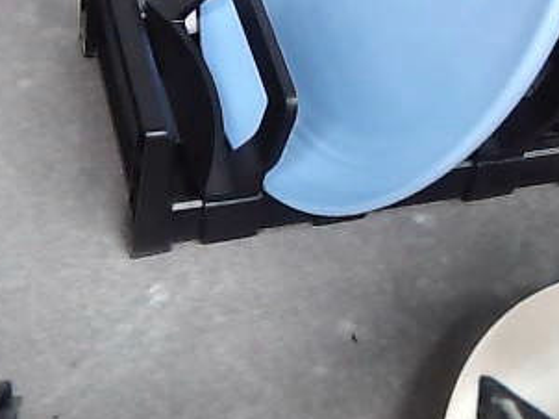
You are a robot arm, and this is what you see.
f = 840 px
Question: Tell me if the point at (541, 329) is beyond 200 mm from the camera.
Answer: Yes.

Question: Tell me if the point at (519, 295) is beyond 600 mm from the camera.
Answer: No.

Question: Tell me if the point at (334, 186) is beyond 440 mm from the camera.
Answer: No.

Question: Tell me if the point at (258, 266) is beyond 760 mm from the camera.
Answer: No.

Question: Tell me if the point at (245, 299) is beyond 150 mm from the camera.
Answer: Yes.

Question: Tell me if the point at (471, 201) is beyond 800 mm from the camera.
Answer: No.

